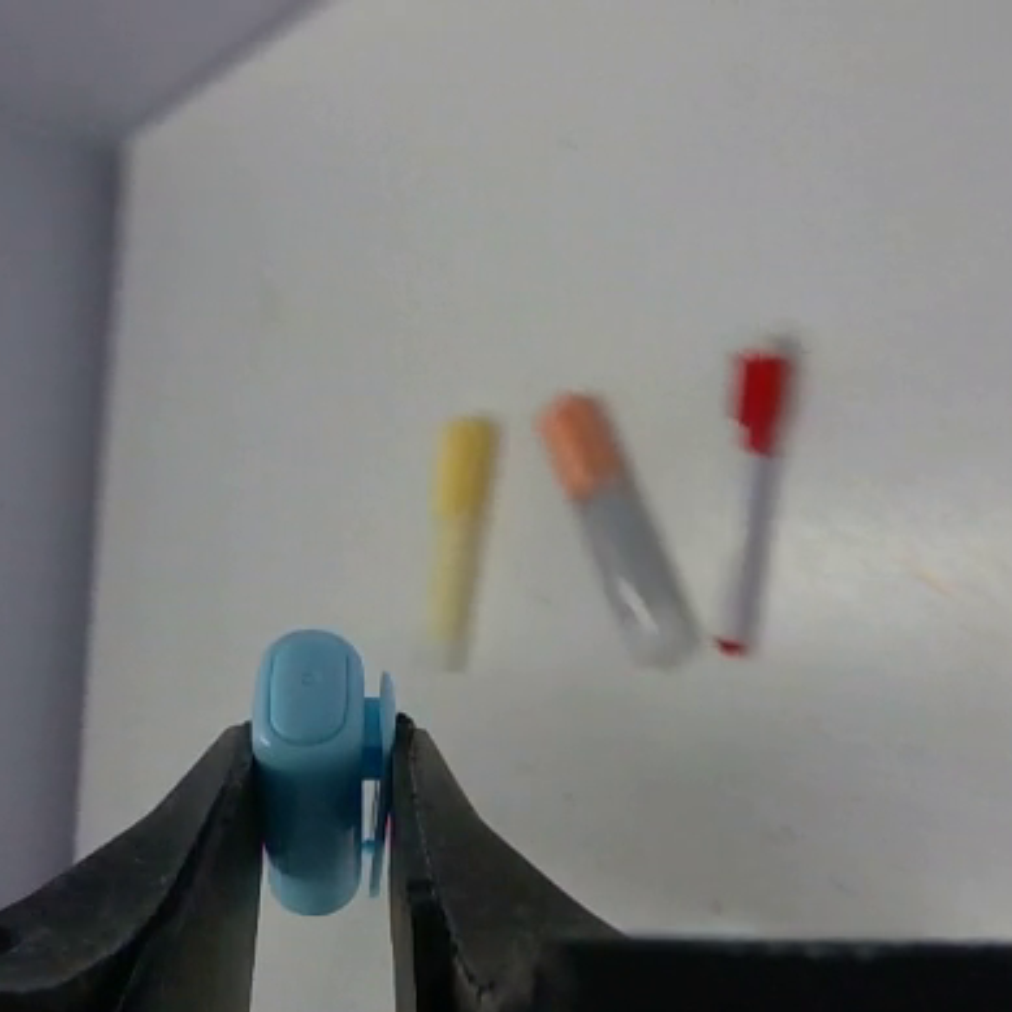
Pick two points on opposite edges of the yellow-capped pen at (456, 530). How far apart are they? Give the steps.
True span ≈ 11.8 cm
Edges: (436, 663), (473, 418)
Span in pixels = √((473 − 436)² + (663 − 418)²) = 248 px
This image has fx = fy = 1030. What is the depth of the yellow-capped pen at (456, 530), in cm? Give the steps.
Distance from the camera = focal length × true span ÷ span in pixels = 1030 × 11.8 ÷ 248 = 49.0 cm
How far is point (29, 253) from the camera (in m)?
0.836
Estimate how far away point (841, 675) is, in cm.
33.7
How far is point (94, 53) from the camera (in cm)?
70.6
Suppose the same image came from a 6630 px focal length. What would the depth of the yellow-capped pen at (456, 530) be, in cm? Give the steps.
Distance from the camera = focal length × true span ÷ span in pixels = 6630 × 11.8 ÷ 248 = 315.5 cm
